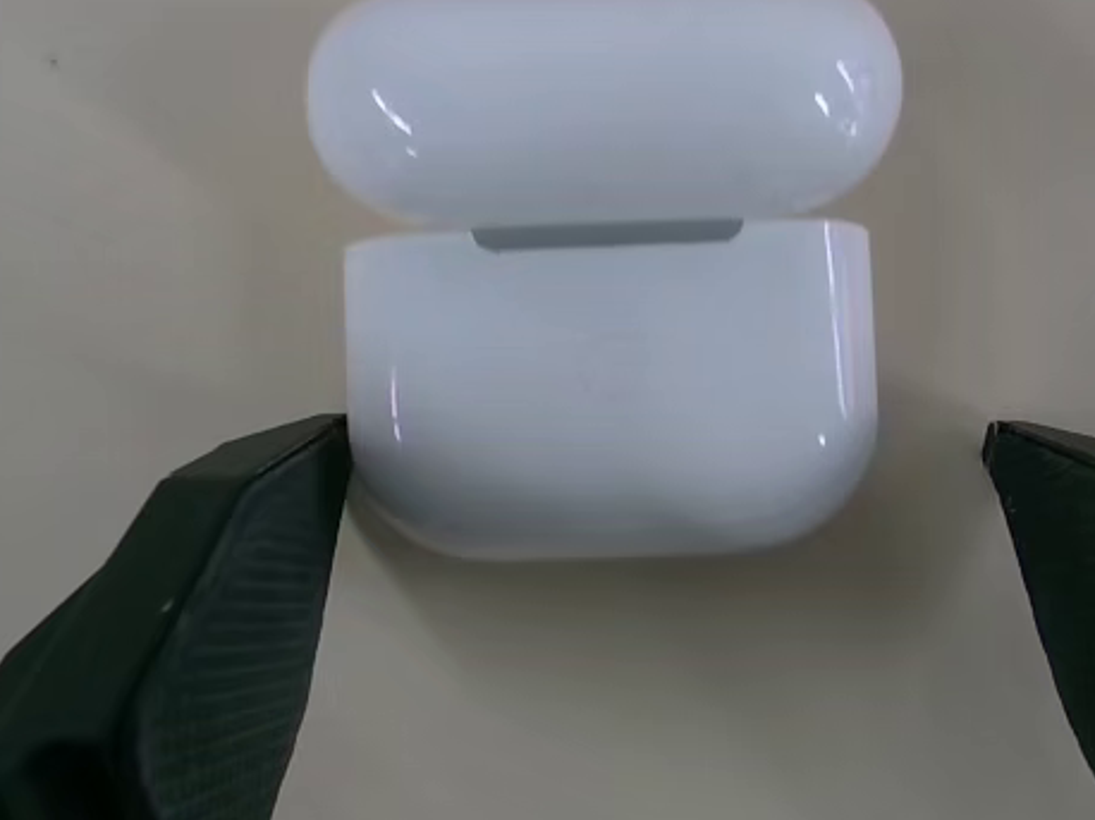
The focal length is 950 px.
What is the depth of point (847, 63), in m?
0.075
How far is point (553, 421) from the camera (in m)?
0.089
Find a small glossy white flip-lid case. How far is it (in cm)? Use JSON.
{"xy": [622, 366], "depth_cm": 8.9}
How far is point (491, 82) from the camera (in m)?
0.074
